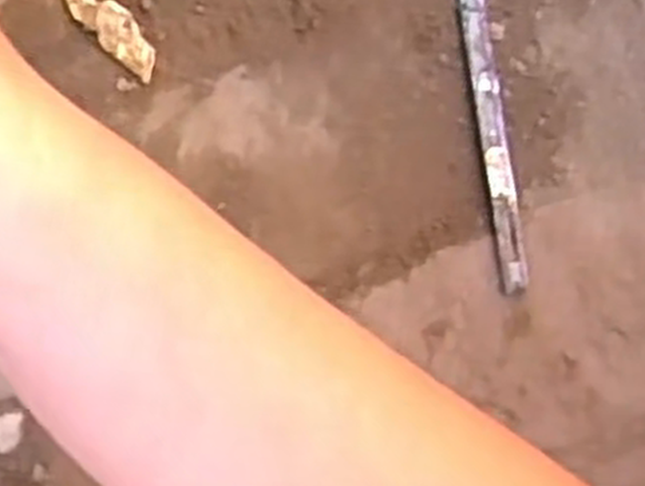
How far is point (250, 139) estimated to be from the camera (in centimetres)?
46.0

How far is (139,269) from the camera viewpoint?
0.174 meters

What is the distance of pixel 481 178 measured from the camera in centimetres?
45.7

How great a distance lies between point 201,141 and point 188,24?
51 millimetres

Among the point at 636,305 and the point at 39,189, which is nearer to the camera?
the point at 39,189

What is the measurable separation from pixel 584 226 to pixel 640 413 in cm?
9.0

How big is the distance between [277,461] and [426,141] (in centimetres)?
29.4

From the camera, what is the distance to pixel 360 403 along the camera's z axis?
18.4cm

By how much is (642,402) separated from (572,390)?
0.106 ft

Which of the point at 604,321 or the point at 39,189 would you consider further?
the point at 604,321

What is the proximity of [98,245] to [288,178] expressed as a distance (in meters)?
0.293

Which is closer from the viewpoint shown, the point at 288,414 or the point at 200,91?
the point at 288,414

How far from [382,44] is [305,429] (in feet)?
0.957

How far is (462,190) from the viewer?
46.0cm

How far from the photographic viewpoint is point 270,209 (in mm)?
466

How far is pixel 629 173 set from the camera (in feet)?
1.487

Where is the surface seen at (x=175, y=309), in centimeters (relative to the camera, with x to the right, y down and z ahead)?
(-2.4, 1.1, 17.5)

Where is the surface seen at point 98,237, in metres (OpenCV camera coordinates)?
(-0.036, -0.001, 0.172)

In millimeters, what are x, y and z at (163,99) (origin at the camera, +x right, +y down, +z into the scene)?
(-69, -62, 458)

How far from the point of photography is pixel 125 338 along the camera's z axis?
0.175 metres

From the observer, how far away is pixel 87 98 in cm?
46.3
